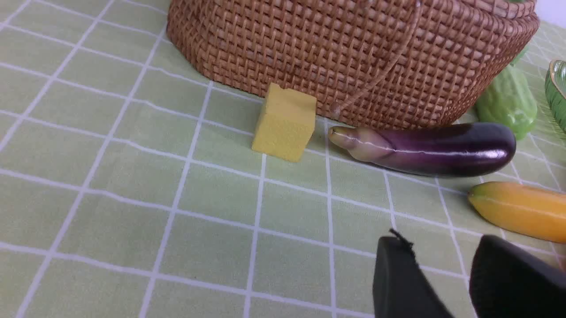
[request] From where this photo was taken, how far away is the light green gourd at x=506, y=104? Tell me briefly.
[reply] The light green gourd at x=506, y=104 sits about 39 centimeters away.
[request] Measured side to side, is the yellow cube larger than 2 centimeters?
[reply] yes
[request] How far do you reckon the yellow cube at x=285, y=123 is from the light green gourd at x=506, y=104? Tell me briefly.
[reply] ~25 centimeters
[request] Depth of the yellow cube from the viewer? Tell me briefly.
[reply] Somewhere near 26 centimeters.
